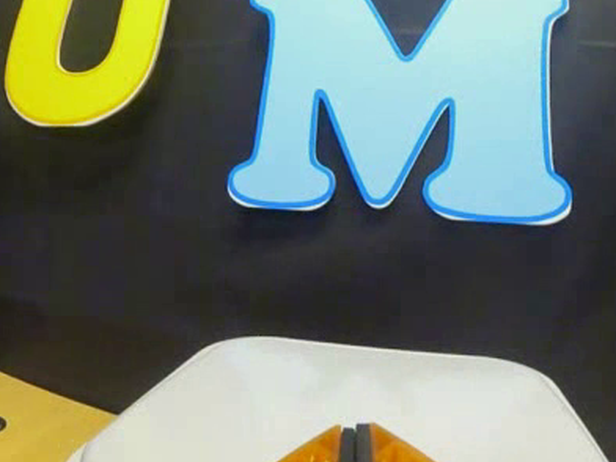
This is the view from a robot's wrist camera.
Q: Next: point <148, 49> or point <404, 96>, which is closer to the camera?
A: point <404, 96>
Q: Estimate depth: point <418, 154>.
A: 45.8 cm
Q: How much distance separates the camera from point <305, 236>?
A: 51.0 cm
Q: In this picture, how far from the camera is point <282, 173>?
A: 49.6 cm
